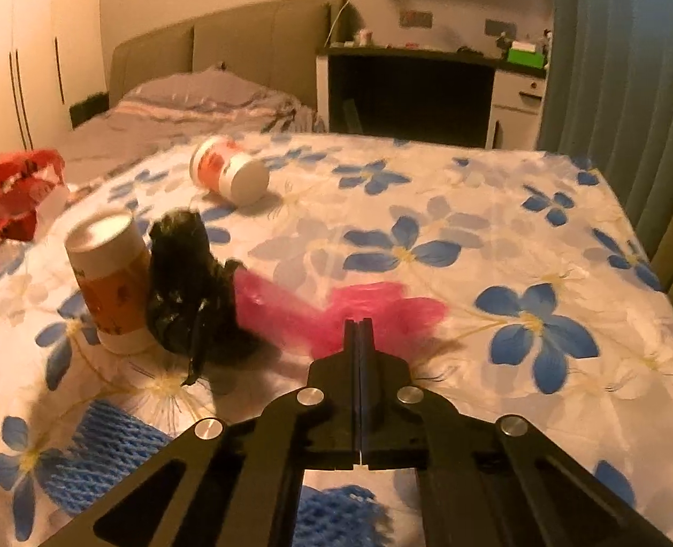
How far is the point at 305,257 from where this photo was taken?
0.910ft

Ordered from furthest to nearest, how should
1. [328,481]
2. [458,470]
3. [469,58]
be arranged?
[469,58], [328,481], [458,470]

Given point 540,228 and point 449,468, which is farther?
point 540,228

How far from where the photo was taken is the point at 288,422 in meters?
0.07

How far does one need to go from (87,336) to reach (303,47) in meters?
1.62

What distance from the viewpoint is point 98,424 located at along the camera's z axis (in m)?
0.14

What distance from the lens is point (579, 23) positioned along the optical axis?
21.70 inches

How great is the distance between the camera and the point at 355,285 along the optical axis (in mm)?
243

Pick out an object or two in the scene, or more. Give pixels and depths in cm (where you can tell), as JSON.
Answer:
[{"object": "crumpled pink plastic bag", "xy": [353, 310]}, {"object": "flowered bed", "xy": [546, 233], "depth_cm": 29.5}]

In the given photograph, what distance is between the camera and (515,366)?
18.1 centimetres

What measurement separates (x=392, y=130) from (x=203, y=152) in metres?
1.33

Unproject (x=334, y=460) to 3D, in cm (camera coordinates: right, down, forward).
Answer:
(-0.1, 4.4, 7.0)

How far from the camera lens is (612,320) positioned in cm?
19.6

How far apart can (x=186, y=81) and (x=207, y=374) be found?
1786 millimetres

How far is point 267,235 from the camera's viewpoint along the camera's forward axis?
0.998 feet

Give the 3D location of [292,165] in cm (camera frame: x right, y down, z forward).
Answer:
(-6.3, -14.9, 44.2)

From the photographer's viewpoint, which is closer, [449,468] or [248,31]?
[449,468]

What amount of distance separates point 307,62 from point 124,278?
1568 millimetres
